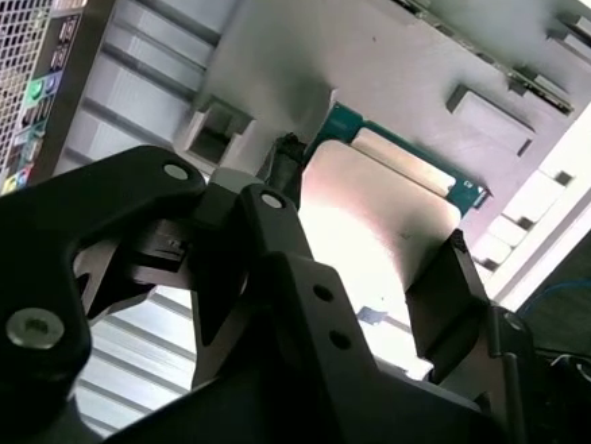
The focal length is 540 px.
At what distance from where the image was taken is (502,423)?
8.3cm

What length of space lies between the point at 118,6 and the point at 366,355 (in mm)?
319

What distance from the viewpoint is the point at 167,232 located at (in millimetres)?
107

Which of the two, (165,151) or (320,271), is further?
(165,151)

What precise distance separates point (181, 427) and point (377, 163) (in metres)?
0.102

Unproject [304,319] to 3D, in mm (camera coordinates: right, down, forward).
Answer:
(1, 14, 79)

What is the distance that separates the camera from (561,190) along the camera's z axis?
361 millimetres

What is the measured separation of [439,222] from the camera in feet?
0.487

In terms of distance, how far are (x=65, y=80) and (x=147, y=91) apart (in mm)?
49

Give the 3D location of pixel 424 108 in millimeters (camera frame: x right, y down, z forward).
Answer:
(82, -71, 338)

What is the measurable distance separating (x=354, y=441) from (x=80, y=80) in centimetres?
32.8

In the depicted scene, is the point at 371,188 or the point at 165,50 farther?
the point at 165,50

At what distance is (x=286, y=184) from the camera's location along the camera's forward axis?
13.7cm

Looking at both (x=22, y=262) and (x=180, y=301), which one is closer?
(x=22, y=262)

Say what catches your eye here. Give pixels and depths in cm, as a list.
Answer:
- cpu (373,217): 14.6 cm
- grey fixture plate (331,20): 32.1 cm

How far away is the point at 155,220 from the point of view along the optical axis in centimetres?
10.3

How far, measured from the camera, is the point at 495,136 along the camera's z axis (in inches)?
13.12

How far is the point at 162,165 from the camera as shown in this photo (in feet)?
0.361
